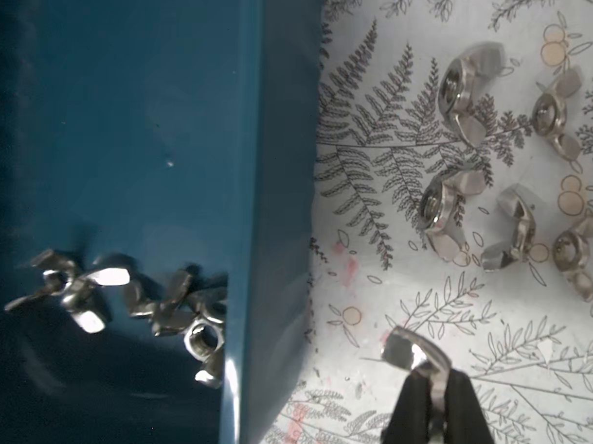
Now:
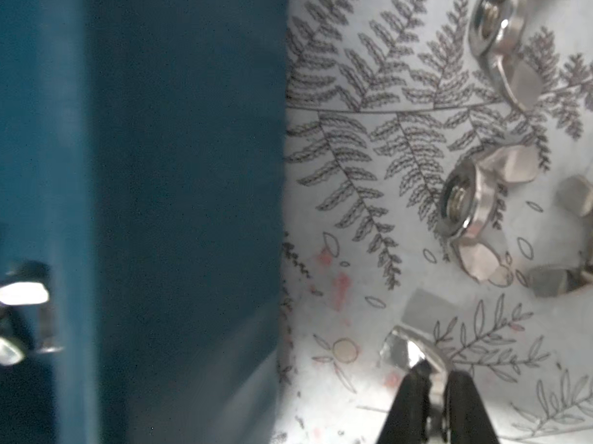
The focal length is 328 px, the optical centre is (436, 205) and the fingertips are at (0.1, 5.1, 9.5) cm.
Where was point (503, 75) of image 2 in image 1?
[459, 125]
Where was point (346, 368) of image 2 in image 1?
[352, 329]
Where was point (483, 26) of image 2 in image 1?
[447, 94]
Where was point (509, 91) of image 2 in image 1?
[463, 135]
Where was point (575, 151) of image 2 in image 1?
[509, 173]
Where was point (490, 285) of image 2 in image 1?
[454, 265]
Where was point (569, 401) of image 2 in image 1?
[510, 347]
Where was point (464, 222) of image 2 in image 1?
[434, 219]
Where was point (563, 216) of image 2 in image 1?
[501, 217]
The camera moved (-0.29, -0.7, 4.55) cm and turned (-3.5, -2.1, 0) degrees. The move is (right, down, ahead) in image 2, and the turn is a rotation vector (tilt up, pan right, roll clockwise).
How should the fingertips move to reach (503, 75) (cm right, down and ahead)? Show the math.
In image 1: (459, 125)
Lens distortion: small
With the camera's turn undone = (459, 125) rotated by (3.5, 2.1, 0) degrees = (472, 103)
Parallax in x = 472 - 503 = -31 px
Pixels from centre = 472 - 436 = 36 px
Depth = (focal length * move right - pixels from centre * move ahead) / parallax = (328 * (-0.29) - 36 * 4.55) / (-31) = (-95.12 - 163.8) / (-31) = -258.92 / (-31) = 8.4 cm
Right of the camera: about 1.7 cm
Down from the camera: about -3.1 cm
From the fingertips = (right, down, depth) - fingertips = (1.7, -3.1, 8.4) - (0.1, 5.1, 9.5) = (1.6, -8.2, -1.1) cm
If I closed now, would that point be between the fingertips? no
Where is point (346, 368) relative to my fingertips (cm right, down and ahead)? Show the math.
In image 1: (352, 329)
Lens distortion: small
With the camera's turn undone = (352, 329) rotated by (3.5, 2.1, 0) degrees = (366, 306)
Parallax in y = 306 - 368 = -62 px
Pixels from centre = 306 - 205 = 101 px
Depth = (focal length * move down - pixels from centre * move ahead) / parallax = (328 * (-0.7) - 101 * 4.55) / (-62) = (-229.6 - 459.55) / (-62) = -689.15 / (-62) = 11.1 cm
Right of the camera: about -3.0 cm
Down from the camera: about 5.1 cm
From the fingertips = (right, down, depth) - fingertips = (-3.0, 5.1, 11.1) - (0.1, 5.1, 9.5) = (-3.1, 0.0, 1.6) cm
If I closed now, would that point be between the fingertips? maybe
